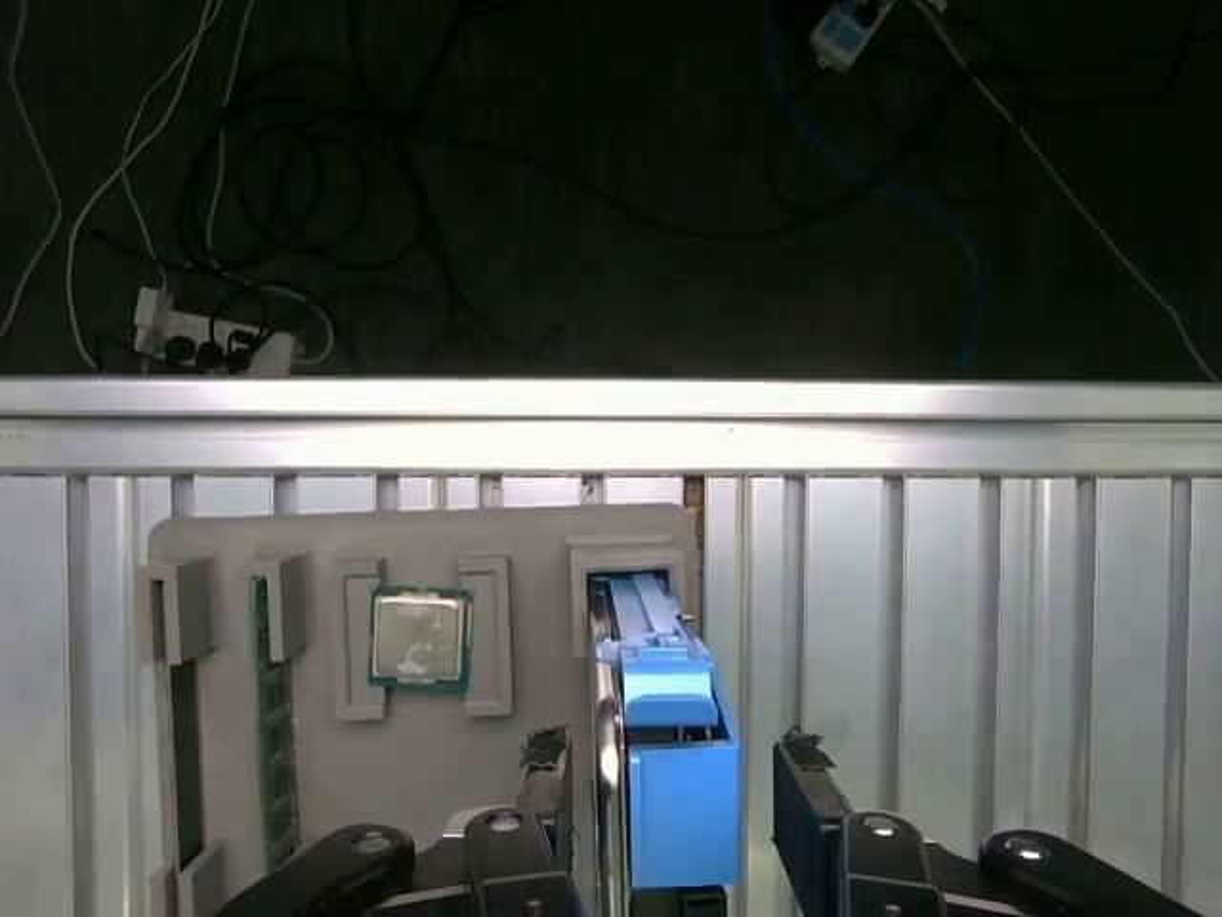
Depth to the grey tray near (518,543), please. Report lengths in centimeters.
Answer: about 28.4 cm
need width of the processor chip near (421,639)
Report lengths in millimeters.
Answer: about 35 mm
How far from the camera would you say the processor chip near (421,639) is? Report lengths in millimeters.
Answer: about 272 mm
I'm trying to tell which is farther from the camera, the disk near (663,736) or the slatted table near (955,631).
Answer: the slatted table
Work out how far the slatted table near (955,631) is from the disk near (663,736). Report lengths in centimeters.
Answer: about 20.1 cm
